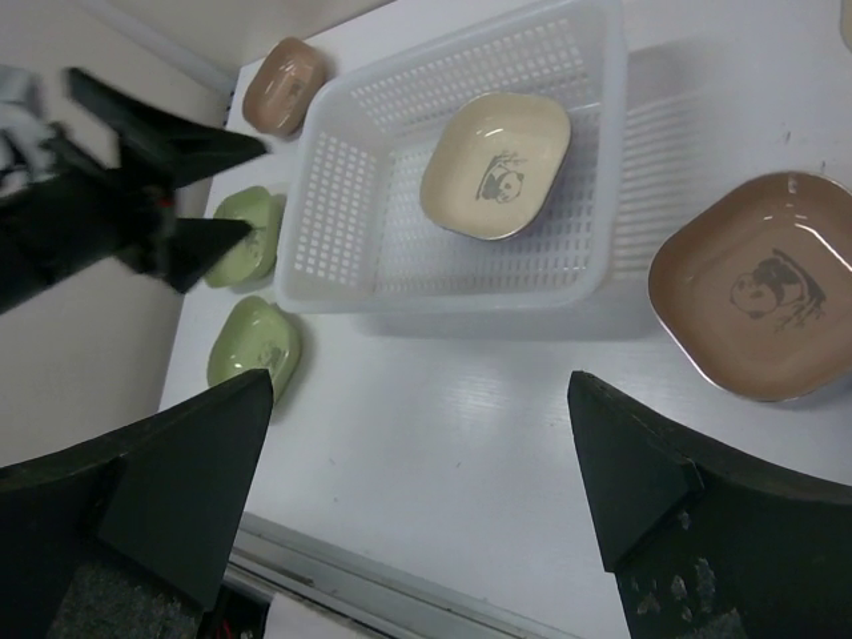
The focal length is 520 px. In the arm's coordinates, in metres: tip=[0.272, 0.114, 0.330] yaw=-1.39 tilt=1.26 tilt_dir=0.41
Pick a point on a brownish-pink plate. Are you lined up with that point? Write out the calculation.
Brownish-pink plate: pixel (759, 286)
Spot straight below the gripper: (670, 448)
Error right in the picture ≈ 0.077 m
Error up in the picture ≈ 0.113 m
Picture right, in the arm's axes = (cos(yaw), sin(yaw)) = (cos(-1.39), sin(-1.39)) = (0.180, -0.984)
Picture up, in the arm's axes = (-sin(yaw), cos(yaw)) = (0.984, 0.180)
Move = error right × picture right + error up × picture up = 0.077 × (0.180, -0.984) + 0.113 × (0.984, 0.180) = (0.125, -0.055) m
Target = tip + move = (0.272, 0.114) + (0.125, -0.055) = (0.397, 0.059) m
Length of the move = √(0.125² + (-0.055)²) = 0.137 m
Lined up (within 0.02 m)? 0.137 ≥ 0.02, so no
